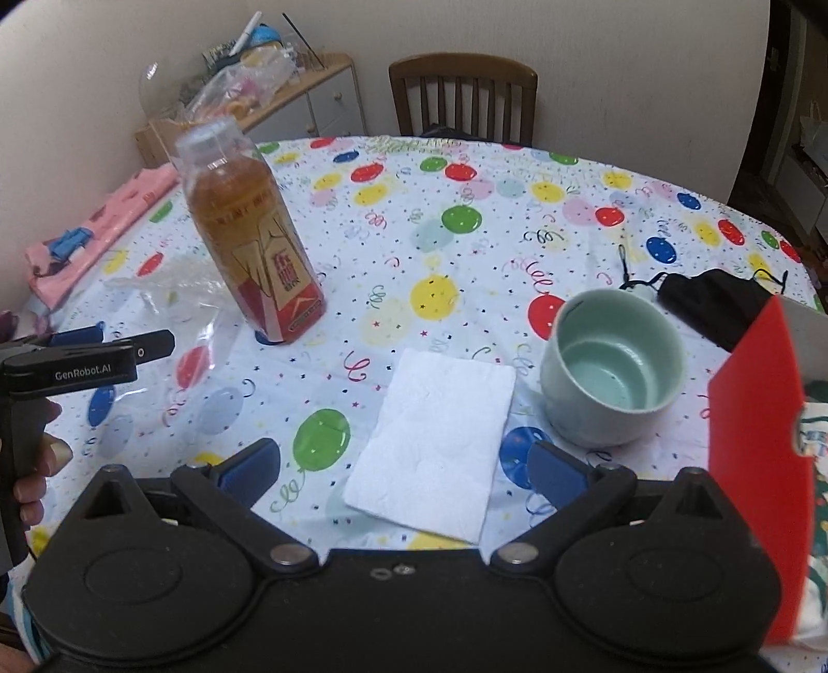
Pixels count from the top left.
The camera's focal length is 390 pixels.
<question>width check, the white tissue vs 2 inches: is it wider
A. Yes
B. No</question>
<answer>A</answer>
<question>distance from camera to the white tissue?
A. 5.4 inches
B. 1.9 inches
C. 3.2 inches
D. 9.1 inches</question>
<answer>D</answer>
